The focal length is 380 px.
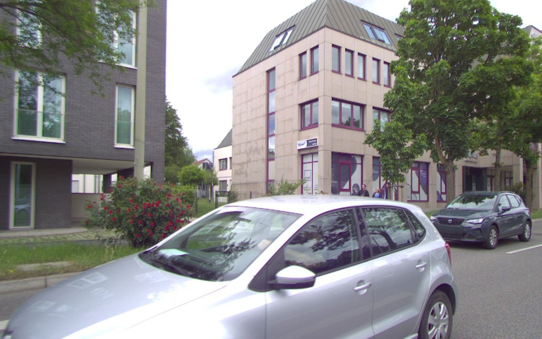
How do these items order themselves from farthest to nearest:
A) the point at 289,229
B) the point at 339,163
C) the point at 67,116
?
the point at 339,163 → the point at 67,116 → the point at 289,229

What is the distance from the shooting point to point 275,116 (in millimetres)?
28068

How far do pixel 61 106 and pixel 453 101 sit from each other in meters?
18.9

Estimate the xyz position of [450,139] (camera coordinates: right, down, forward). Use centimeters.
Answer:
(834, -133, 1765)

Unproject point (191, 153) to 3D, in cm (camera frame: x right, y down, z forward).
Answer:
(-1498, -295, 7385)

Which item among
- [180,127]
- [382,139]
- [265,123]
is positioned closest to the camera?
[382,139]

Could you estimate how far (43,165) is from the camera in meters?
16.5

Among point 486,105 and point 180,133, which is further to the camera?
point 180,133

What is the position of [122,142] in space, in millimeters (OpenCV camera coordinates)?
(-6491, -1115, 17223)

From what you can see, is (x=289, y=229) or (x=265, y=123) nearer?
(x=289, y=229)

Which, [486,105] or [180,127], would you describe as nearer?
[486,105]

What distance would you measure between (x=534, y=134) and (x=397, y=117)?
14.8 meters

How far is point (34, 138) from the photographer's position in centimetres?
1544

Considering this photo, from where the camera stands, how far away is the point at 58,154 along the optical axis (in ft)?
51.2

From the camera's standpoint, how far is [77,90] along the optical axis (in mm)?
16163

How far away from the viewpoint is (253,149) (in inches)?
1202

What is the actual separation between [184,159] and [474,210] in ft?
180

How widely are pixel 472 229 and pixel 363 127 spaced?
53.6ft

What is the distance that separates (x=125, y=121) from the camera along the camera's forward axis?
57.0 feet

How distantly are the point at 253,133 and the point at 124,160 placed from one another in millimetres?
14165

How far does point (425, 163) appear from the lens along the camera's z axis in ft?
96.7

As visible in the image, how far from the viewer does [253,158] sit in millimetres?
30512

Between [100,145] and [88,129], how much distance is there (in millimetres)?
757
